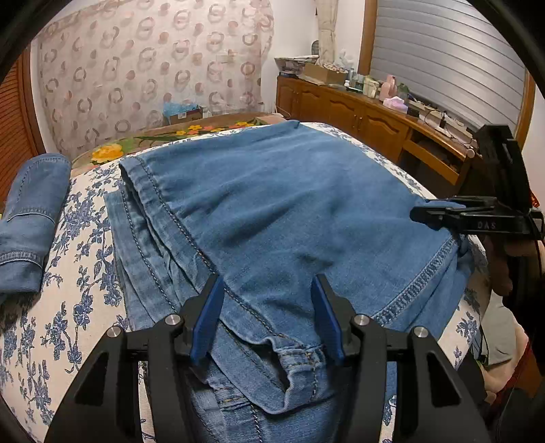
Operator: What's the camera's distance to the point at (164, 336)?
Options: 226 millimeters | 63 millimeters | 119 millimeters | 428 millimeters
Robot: 63 millimeters
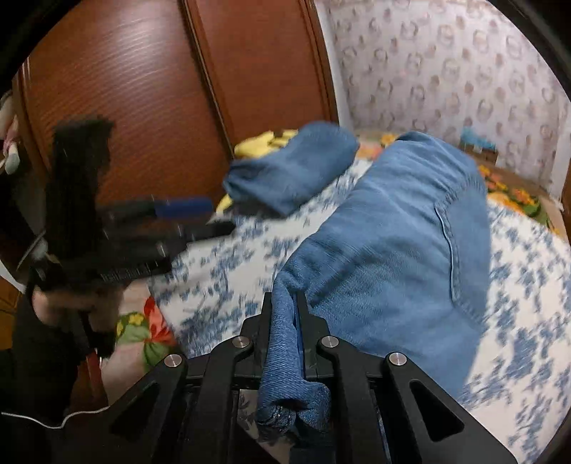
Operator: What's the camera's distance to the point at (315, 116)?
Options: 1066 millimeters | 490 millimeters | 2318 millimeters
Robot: 1066 millimeters
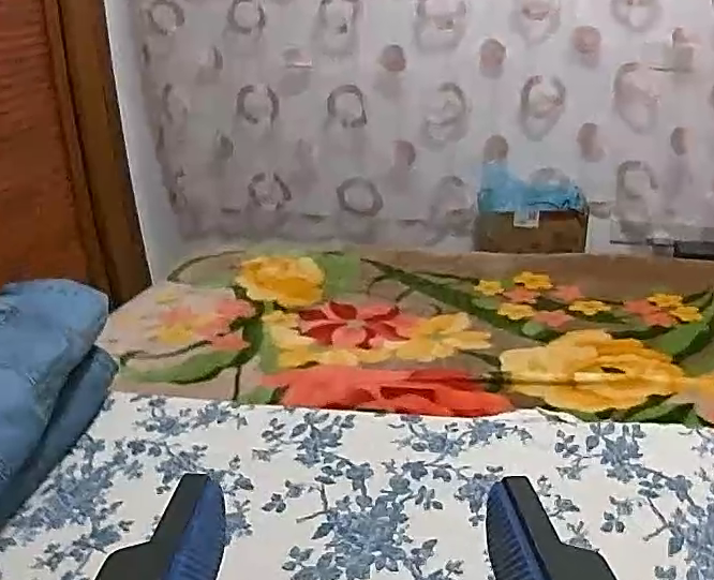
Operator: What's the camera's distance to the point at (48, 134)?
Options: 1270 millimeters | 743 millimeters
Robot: 1270 millimeters
